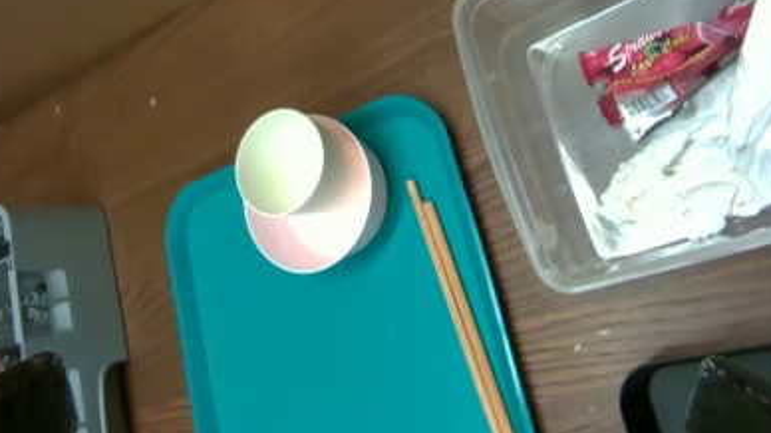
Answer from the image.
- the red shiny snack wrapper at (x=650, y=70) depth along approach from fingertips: 29.5 centimetres
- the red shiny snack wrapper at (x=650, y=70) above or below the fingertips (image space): above
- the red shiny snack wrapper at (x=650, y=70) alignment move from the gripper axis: right: 15.9 centimetres; down: 4.2 centimetres
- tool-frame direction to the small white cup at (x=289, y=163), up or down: down
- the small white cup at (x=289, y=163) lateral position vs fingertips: left: 6.5 centimetres
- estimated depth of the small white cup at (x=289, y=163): 45.6 centimetres
